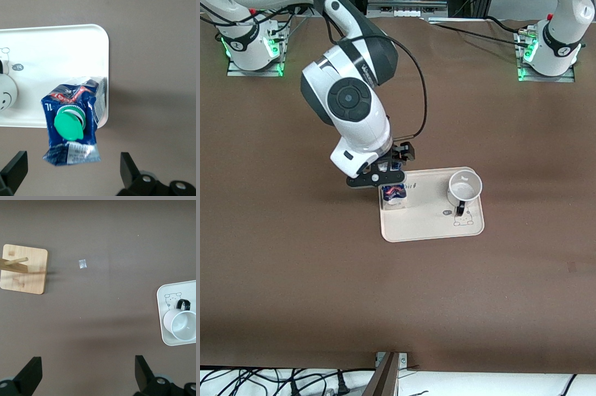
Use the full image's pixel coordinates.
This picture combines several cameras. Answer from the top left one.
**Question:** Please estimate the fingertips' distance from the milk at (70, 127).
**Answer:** 1.4 inches

